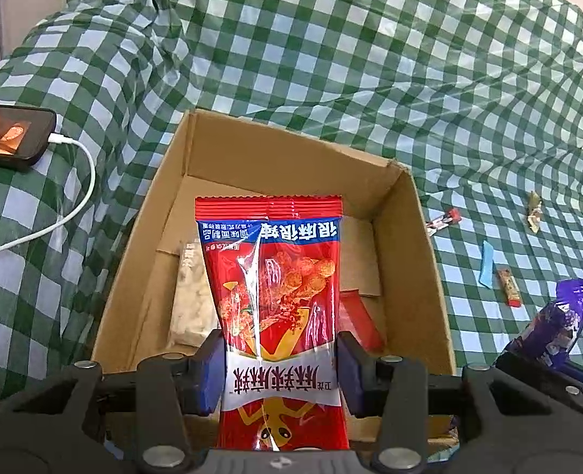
What's the depth to pixel 453,76? Measure in m. Tell me briefly. It's roughly 0.695 m from the lens.
Give me the range from the camera to pixel 157,43. Measure in m. Tell me briefly. 0.590 m.
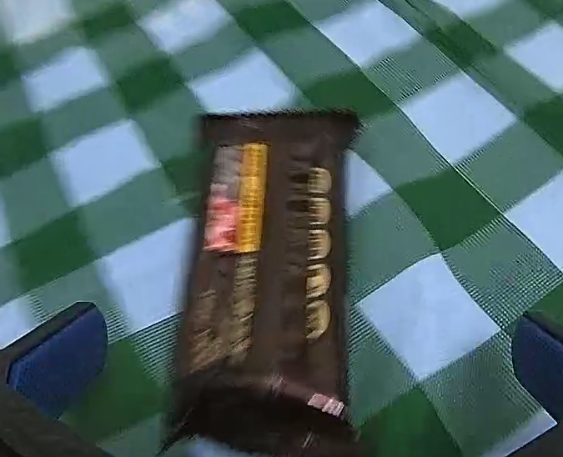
What's the depth to pixel 208,350? Measure in m. Tell me briefly. It's roughly 0.158 m from the lens.
Give me the range from the camera to pixel 354,163. Measure in m. Tell me briefly. 0.204 m.
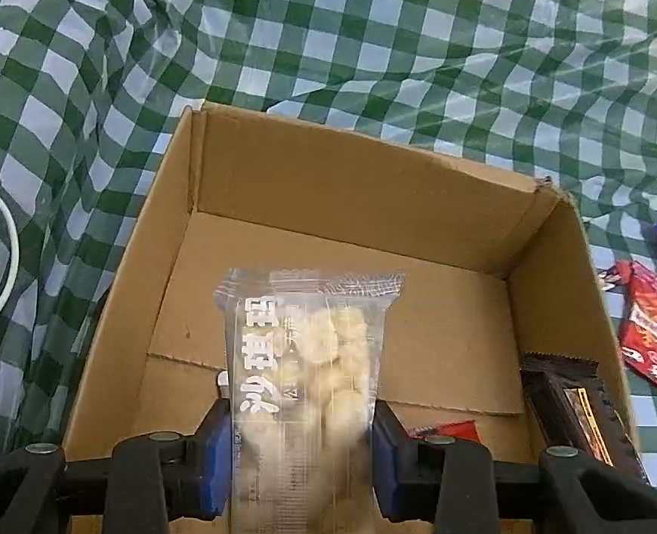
What's the depth to pixel 331,10? Measure in m. Tell me briefly. It's roughly 0.581 m from the lens.
Give me the range from the camera to pixel 441,207. Measure in m. Tell me briefly. 0.414 m.
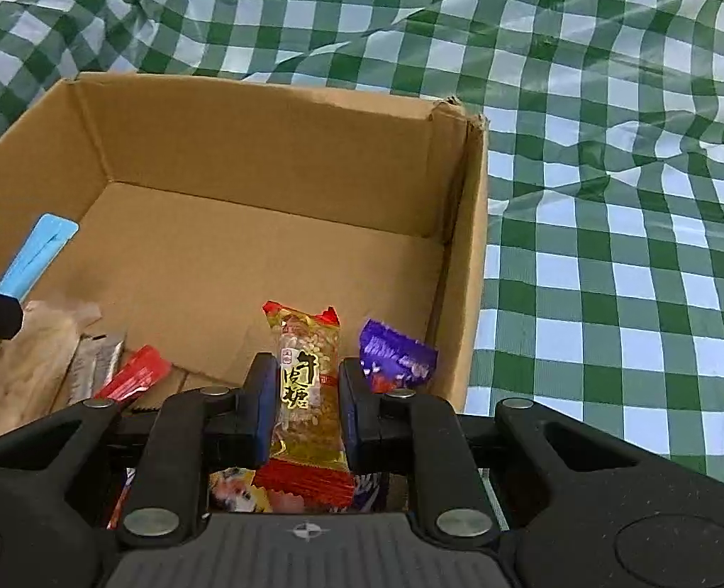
What's the depth to pixel 412,202? Measure in m. Tell me briefly. It's roughly 0.329 m from the lens.
Give me the range from the camera to pixel 720,474. Measure in m. Tell me briefly. 0.265 m.
